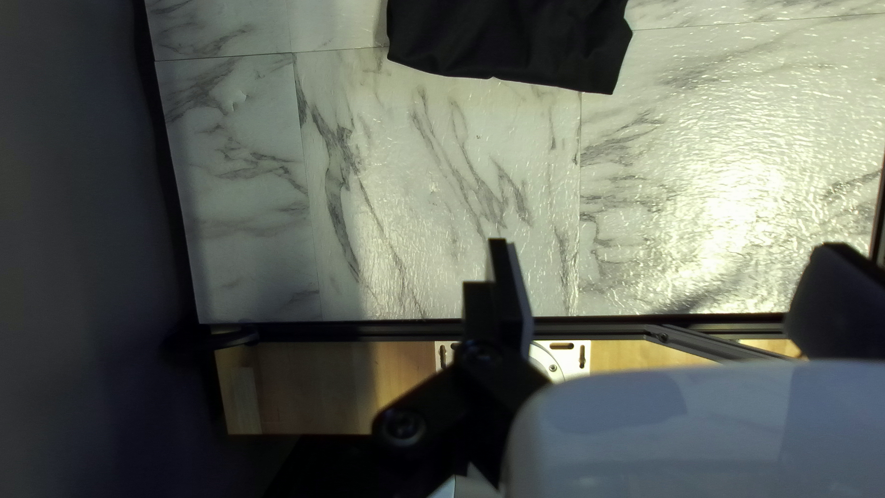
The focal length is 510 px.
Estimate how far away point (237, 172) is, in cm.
57.8
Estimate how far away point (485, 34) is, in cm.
50.4
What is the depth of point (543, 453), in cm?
7.1
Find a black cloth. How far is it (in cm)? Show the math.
Position in the image: (545, 42)
Endpoints: (389, 47), (627, 47)
Apparent size = 627 - 389 = 238 px
Physical size ~ 23.2 cm
Distance = focal length * physical size / apparent size = 510 * 23.2 / 238 = 49.7 cm
